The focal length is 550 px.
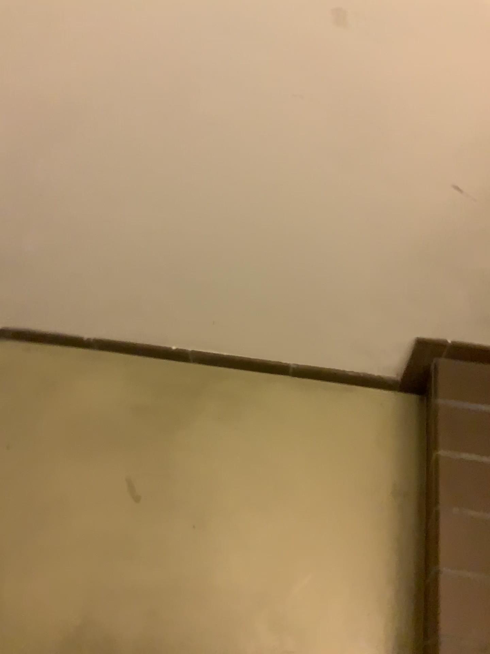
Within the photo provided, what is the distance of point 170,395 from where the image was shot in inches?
53.2

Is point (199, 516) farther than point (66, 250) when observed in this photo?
Yes

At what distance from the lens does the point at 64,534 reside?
1187 millimetres

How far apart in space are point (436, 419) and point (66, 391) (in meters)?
0.87

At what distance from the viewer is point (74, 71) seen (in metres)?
0.73

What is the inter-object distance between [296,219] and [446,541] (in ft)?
2.06

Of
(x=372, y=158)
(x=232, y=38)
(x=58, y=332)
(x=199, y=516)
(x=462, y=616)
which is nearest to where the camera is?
(x=232, y=38)

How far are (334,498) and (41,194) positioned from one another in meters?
0.86

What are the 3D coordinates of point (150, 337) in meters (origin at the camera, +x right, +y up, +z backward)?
(-0.23, -0.04, -1.33)

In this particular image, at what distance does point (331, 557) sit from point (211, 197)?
0.77 meters

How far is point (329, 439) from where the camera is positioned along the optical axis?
4.17ft

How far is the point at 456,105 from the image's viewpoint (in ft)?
2.21

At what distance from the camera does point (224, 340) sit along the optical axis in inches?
50.5

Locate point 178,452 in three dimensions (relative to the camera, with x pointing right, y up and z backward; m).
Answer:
(-0.15, -0.31, -1.27)

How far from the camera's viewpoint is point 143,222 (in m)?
0.97

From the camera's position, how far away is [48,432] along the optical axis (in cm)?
132

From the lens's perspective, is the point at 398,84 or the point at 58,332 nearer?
the point at 398,84

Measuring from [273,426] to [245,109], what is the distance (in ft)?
2.56

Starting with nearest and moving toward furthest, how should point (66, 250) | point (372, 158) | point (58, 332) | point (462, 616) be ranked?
point (372, 158)
point (462, 616)
point (66, 250)
point (58, 332)

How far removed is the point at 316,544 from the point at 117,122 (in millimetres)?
899

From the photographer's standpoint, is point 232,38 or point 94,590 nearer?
point 232,38

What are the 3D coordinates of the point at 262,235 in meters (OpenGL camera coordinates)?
(0.03, 0.15, -0.95)

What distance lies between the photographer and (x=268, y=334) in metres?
1.23
